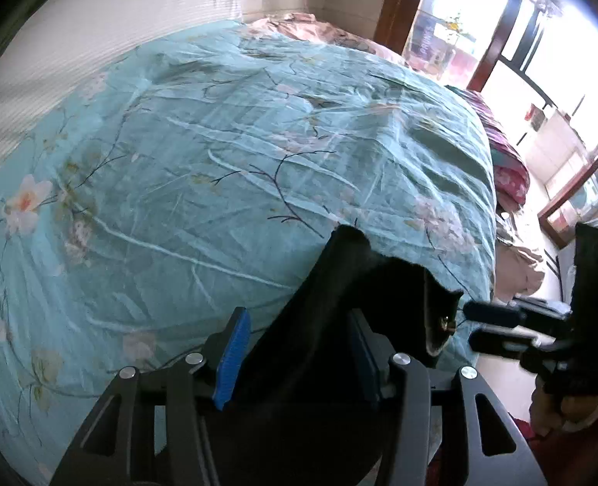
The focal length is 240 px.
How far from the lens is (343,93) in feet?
0.97

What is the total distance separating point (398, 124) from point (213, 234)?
260mm

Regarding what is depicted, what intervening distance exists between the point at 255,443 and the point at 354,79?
471mm

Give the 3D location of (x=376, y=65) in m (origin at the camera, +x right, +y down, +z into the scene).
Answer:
(0.159, -0.370, 0.372)

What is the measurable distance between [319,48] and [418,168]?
390 millimetres

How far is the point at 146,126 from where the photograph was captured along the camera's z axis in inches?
9.15

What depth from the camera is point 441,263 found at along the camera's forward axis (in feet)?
0.61

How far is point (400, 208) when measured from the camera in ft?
0.68

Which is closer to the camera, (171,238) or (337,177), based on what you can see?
(171,238)

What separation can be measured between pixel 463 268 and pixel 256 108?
290mm

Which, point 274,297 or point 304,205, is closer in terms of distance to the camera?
point 274,297

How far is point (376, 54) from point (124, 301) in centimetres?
151.2

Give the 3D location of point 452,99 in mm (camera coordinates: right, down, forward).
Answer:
(322, -306, 354)

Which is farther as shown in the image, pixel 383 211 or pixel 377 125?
pixel 377 125

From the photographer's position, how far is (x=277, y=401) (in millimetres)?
113

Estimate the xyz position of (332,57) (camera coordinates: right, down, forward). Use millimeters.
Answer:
(68, -378, 371)

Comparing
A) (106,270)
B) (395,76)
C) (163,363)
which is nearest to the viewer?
(163,363)

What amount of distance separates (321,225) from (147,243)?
0.15m

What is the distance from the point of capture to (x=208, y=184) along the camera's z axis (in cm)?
20.3

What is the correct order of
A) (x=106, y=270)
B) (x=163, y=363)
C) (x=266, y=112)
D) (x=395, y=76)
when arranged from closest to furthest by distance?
(x=163, y=363) → (x=106, y=270) → (x=266, y=112) → (x=395, y=76)

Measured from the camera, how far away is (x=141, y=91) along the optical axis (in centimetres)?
26.8

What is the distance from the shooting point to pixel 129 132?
227 millimetres

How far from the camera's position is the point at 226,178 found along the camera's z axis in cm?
20.7
